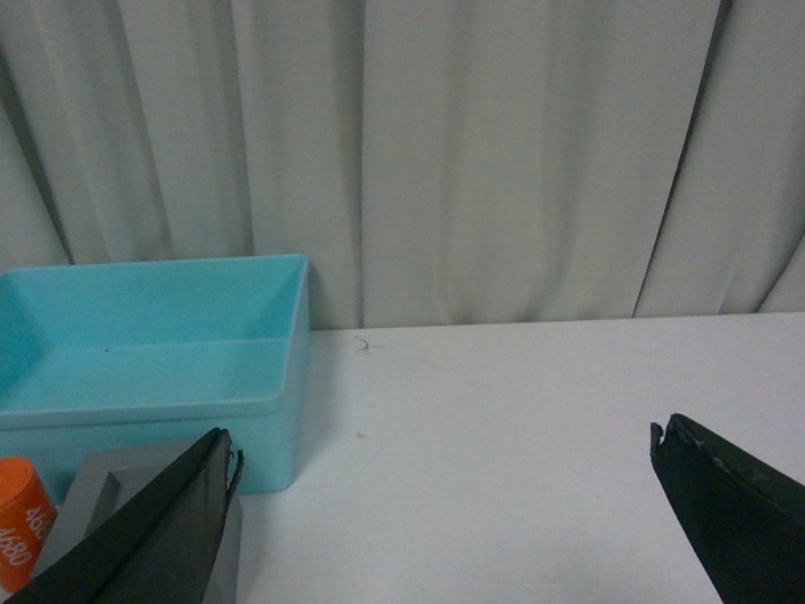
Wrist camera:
<question>image from the wrist: is it up or down to get on the orange cylinder</question>
<answer>In my own camera frame, to point at the orange cylinder I have to go down.</answer>
<question>Distance the end effector must still advance to come level with the orange cylinder (cm)?</question>
<answer>Counting only the direction the gripper points, the orange cylinder is ahead of the jaw tips by 13.5 cm.</answer>
<question>Is the orange cylinder leftwards compared to the claw? (Y/N)</question>
<answer>Y</answer>
